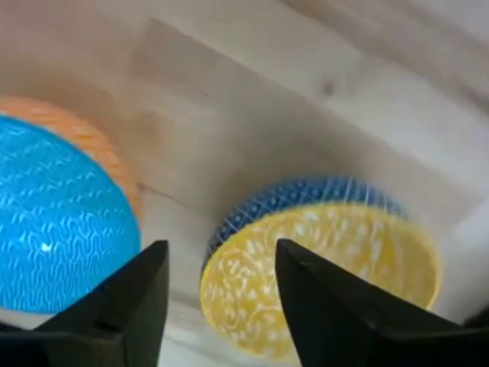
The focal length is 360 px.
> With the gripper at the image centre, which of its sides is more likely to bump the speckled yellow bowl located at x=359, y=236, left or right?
Right.
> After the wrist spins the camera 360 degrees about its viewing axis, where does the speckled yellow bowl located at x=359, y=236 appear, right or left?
Right.
